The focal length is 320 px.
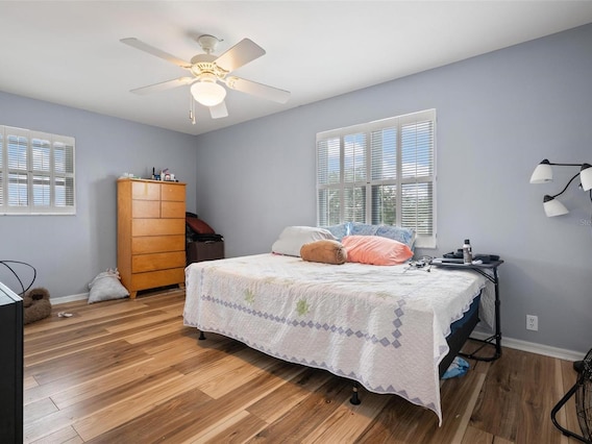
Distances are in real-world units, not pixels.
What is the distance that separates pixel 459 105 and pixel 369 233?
1426mm

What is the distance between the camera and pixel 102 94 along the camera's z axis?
142 inches

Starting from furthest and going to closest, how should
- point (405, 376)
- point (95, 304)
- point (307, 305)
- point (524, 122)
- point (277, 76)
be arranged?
point (95, 304)
point (277, 76)
point (524, 122)
point (307, 305)
point (405, 376)

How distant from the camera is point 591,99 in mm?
2437

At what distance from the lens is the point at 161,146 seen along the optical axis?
4.99 meters

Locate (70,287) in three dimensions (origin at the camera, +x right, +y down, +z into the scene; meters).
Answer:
(-2.90, 0.84, 4.04)

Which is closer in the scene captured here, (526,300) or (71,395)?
(71,395)

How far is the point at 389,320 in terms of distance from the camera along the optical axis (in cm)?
174

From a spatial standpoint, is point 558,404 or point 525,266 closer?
point 558,404

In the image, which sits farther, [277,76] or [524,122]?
[277,76]

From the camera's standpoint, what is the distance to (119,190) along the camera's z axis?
4394 mm

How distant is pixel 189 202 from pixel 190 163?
0.67 meters

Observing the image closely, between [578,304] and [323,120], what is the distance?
115 inches

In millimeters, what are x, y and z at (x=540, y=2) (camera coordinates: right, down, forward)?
(1608, -1447, 2195)

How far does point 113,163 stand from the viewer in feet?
14.5

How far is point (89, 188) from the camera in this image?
4.22 m

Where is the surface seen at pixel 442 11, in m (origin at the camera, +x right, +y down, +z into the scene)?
(1.00, -1.44, 2.25)

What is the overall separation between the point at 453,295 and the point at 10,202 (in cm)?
455

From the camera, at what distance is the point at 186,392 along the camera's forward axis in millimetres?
1976

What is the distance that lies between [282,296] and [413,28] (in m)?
2.19

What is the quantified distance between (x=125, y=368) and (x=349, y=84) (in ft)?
10.8

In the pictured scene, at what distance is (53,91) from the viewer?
3.49 m

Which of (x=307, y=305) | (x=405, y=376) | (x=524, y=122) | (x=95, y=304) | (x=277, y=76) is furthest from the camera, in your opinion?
(x=95, y=304)
